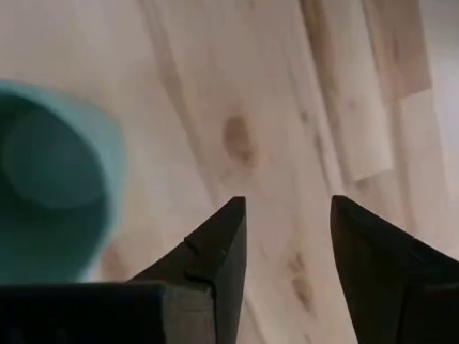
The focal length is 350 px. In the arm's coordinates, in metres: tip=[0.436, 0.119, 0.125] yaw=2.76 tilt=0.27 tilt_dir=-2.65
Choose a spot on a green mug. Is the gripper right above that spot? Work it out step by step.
Green mug: at (16, 146)
Spot straight below the gripper: (242, 150)
Gap right in the picture ~ -0.136 m
Gap up in the picture ~ 0.006 m
Picture right, in the arm's axes = (cos(yaw), sin(yaw)) = (cos(2.76), sin(2.76)) = (-0.928, 0.372)
Picture up, in the arm's axes = (-sin(yaw), cos(yaw)) = (-0.372, -0.928)
Move = gap right * picture right + gap up * picture up = -0.136 * (-0.928, 0.372) + 0.006 * (-0.372, -0.928) = (0.124, -0.056) m
Goal = tip + move = (0.436, 0.119) + (0.124, -0.056) = (0.560, 0.063) m
Distance to move = sqrt(0.124**2 + (-0.056)**2) = 0.136 m
Lined up (within 0.02 m)? 0.136 >= 0.02, so no
